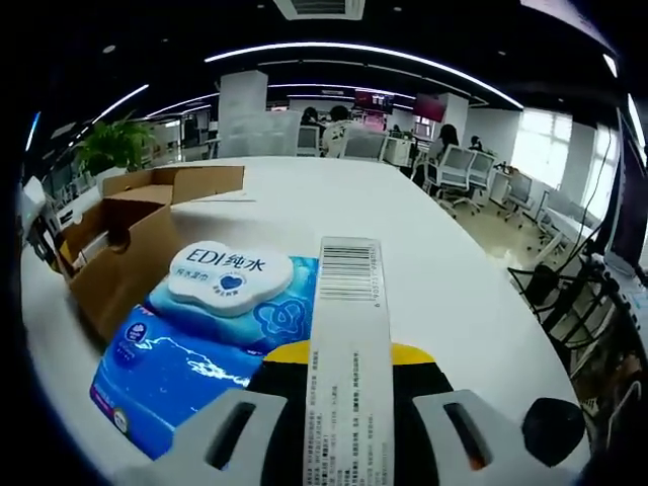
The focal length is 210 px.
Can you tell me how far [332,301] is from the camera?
79 millimetres

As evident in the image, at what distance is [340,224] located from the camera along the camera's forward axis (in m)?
0.369

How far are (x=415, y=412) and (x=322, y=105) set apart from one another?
5.938 meters

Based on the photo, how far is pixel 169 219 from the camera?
18.7 cm

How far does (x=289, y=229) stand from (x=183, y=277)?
0.220 metres

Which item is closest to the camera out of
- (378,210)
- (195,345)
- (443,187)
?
(195,345)

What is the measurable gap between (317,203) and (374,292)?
383 mm

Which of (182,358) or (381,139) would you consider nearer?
(182,358)

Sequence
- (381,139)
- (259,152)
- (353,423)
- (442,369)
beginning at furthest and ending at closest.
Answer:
1. (381,139)
2. (259,152)
3. (442,369)
4. (353,423)

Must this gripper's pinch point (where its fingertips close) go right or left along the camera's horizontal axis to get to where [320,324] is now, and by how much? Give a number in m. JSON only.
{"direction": "left", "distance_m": 0.018}

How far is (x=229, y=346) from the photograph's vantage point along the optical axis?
103 millimetres

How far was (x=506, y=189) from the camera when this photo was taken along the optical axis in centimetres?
312.9

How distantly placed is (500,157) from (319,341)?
5.341 metres

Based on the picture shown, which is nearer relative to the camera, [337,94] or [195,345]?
[195,345]

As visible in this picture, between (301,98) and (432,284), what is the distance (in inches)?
233.00

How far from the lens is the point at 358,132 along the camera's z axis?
4.987 ft

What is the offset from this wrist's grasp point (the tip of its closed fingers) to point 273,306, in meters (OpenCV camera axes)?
(-0.053, -0.018, 0.003)

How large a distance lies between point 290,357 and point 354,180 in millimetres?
608

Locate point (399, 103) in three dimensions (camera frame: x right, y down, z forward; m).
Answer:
(1.550, -3.697, 4.397)

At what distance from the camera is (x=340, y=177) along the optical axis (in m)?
0.641

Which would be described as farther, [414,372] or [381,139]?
[381,139]

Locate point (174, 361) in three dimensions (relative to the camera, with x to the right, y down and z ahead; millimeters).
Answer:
(-92, 63, 80)

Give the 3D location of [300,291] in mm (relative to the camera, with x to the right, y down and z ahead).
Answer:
(-27, 30, 148)

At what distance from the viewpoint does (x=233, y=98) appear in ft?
12.326

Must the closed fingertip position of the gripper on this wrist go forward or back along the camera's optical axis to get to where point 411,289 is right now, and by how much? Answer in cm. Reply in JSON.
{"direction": "forward", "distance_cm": 11.7}

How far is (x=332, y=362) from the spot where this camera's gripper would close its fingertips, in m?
0.068

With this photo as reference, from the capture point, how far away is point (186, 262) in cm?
14.4
